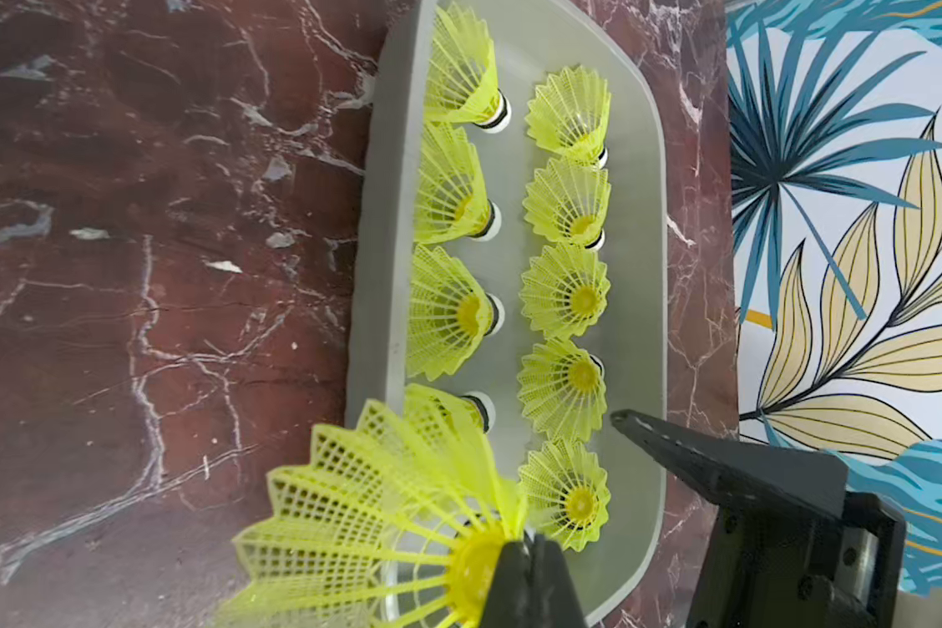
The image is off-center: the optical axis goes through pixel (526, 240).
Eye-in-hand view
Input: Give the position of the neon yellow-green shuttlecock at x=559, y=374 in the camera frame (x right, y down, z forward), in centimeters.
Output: (2.3, 8.4, 39.0)
